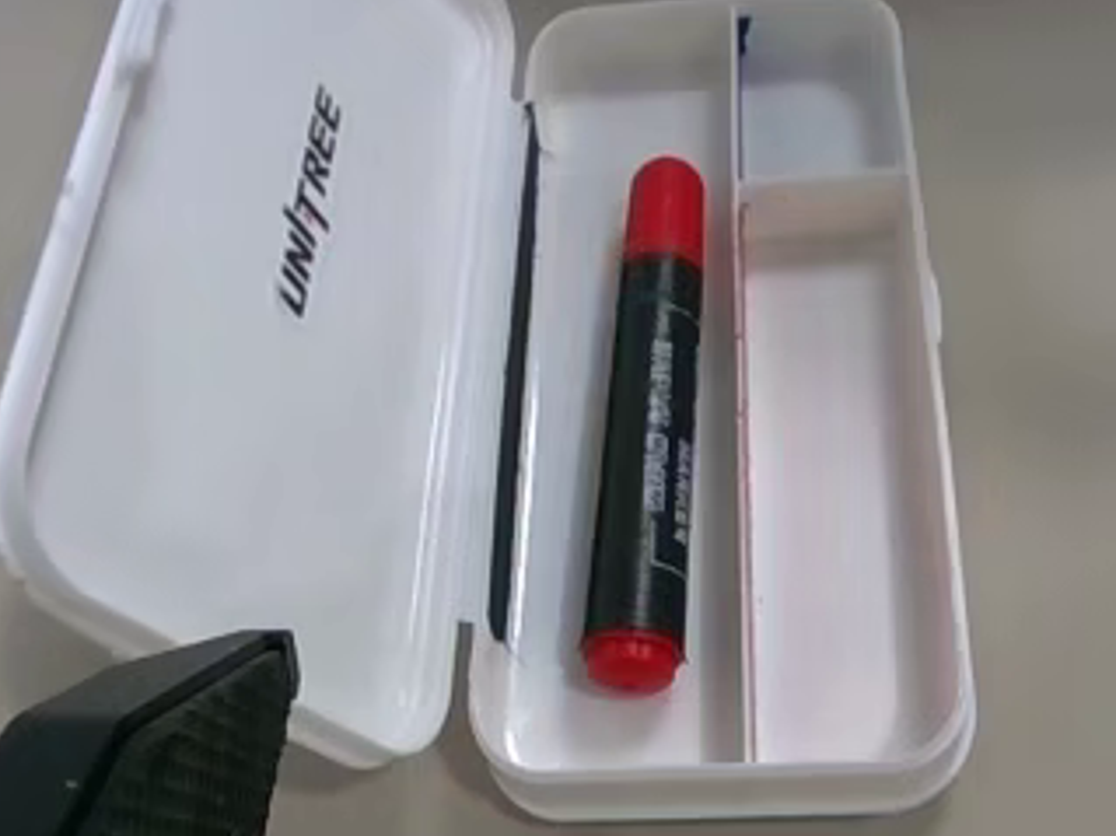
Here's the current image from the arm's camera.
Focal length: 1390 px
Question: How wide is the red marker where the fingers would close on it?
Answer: Maybe 1.7 centimetres.

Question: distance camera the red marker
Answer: It's roughly 25.5 centimetres from the lens.

